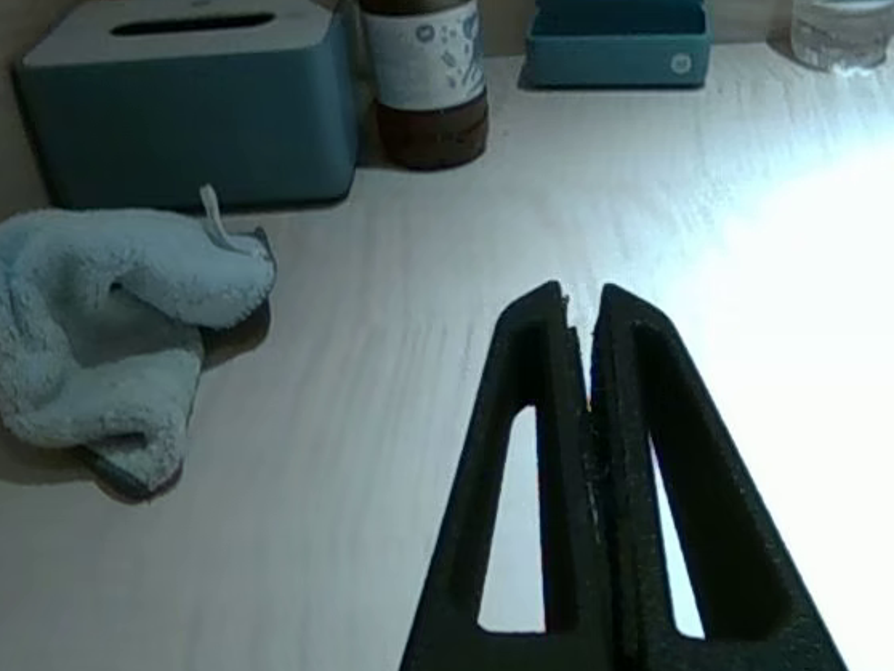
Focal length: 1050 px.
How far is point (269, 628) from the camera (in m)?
0.339
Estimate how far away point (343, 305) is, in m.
0.487
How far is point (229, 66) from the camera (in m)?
0.511
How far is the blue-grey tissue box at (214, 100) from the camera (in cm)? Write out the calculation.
True size ≈ 16.6 cm
Opposite edges: (23, 111), (352, 93)
Size in the image = sqrt((352 - 23)^2 + (111 - 93)^2) = 329 px
Distance from the camera = focal length * true size / size in the image = 1050 * 16.6 / 329 = 53.0 cm
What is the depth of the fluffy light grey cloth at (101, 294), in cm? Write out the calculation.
True size ≈ 10.4 cm
Opposite edges: (26, 440), (145, 209)
Size in the image = sqrt((145 - 26)^2 + (440 - 209)^2) = 260 px
Distance from the camera = focal length * true size / size in the image = 1050 * 10.4 / 260 = 42.0 cm
